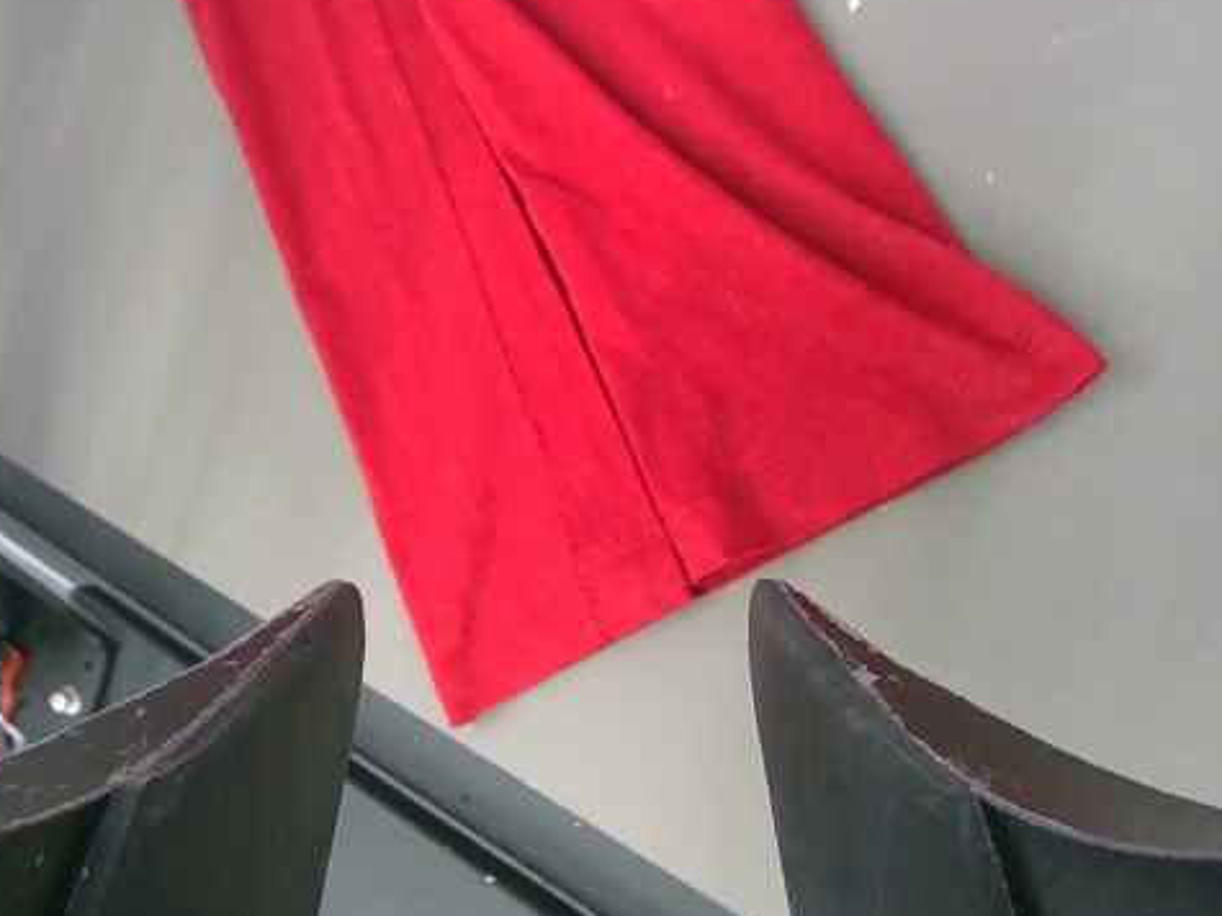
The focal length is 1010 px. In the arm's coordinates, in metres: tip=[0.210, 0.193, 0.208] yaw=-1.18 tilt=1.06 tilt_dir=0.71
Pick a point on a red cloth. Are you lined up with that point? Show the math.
Red cloth: at (644, 312)
Spot straight below the gripper: (862, 586)
Gap right in the image ≈ -0.073 m
Gap up in the image ≈ 0.096 m
Image right, in the arm's axes = (cos(yaw), sin(yaw)) = (cos(-1.18), sin(-1.18)) = (0.381, -0.925)
Image up, in the arm's axes = (-sin(yaw), cos(yaw)) = (0.925, 0.381)
Move = gap right × image right + gap up × image up = -0.073 × (0.381, -0.925) + 0.096 × (0.925, 0.381) = (0.061, 0.104) m
Target = tip + move = (0.210, 0.193) + (0.061, 0.104) = (0.271, 0.297) m
Distance to move = √(0.061² + 0.104²) = 0.121 m
Lined up (within 0.02 m)? 0.121 ≥ 0.02, so no
